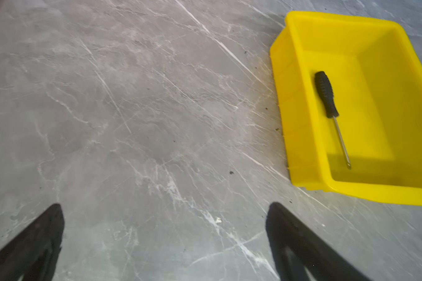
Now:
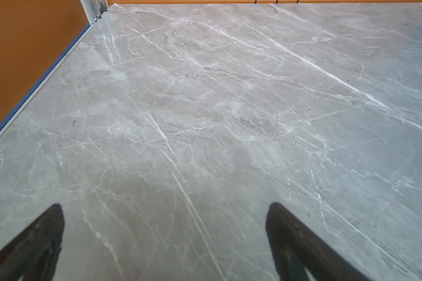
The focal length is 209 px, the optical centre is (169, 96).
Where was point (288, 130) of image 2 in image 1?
[158, 46]
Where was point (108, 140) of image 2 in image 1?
[54, 56]
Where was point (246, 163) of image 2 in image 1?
[134, 63]
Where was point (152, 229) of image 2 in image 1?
[85, 95]
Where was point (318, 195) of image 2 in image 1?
[164, 74]
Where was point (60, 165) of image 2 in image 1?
[25, 71]
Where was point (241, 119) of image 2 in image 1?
[135, 40]
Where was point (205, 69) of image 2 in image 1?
[117, 8]
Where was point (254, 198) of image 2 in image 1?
[135, 78]
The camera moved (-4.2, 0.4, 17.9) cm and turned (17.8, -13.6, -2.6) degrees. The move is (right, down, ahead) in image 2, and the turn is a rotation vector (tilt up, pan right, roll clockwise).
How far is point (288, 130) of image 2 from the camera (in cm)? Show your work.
Match in image 1: (158, 46)
Lens distortion: small
With the camera's turn undone = (158, 46) rotated by (-17.8, 13.6, 2.6) degrees = (209, 113)
Disparity in x = 209 - 288 = -79 px
Pixels from centre = 209 - 169 = 40 px
Depth = (focal length · move right - pixels from centre · move ahead) / disparity = (209 · (-4.2) - 40 · 17.9) / (-79) = (-877.8 - 716) / (-79) = -1593.8 / (-79) = 20.2 cm
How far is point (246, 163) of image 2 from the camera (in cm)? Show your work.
Match in image 1: (134, 63)
Lens distortion: small
With the camera's turn undone = (134, 63) rotated by (-17.8, 13.6, 2.6) degrees = (184, 128)
Disparity in x = 184 - 246 = -62 px
Pixels from centre = 184 - 169 = 15 px
Depth = (focal length · move right - pixels from centre · move ahead) / disparity = (209 · (-4.2) - 15 · 17.9) / (-62) = (-877.8 - 268.5) / (-62) = -1146.3 / (-62) = 18.5 cm
